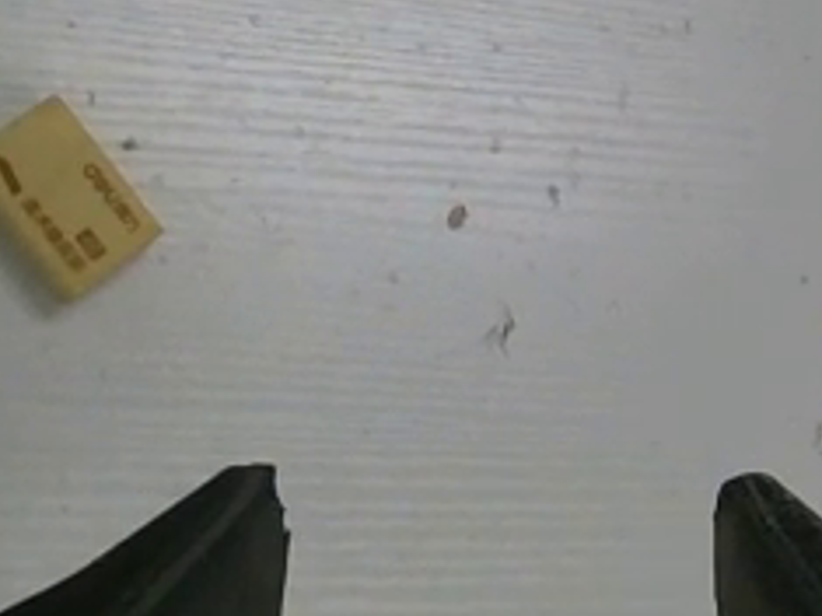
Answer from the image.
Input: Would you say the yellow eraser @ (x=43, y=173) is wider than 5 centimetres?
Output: No.
